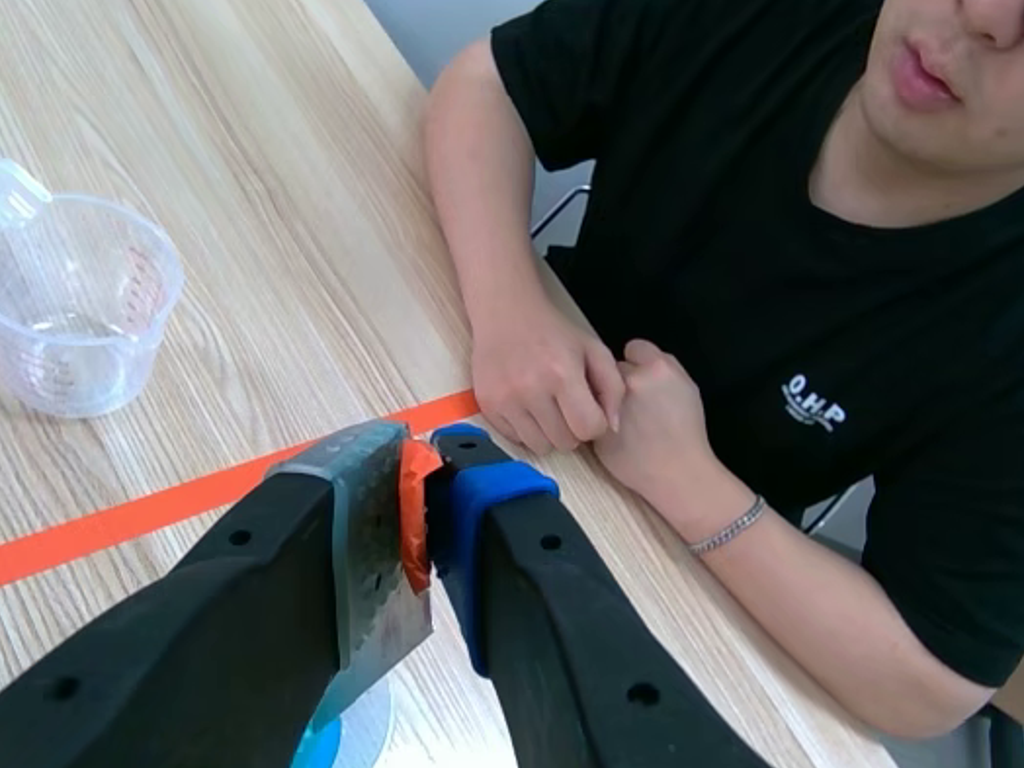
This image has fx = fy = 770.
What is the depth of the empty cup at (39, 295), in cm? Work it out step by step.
True size ≈ 10.7 cm
Edge pixels: (4, 388), (79, 193)
Size in pixels = √((79 - 4)² + (388 - 193)²) = 209 px
Depth = focal length · true size / size in pixels = 770 · 10.7 / 209 = 39.4 cm
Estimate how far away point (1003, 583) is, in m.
0.510
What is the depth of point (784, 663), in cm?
56.2
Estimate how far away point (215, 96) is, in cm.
57.9
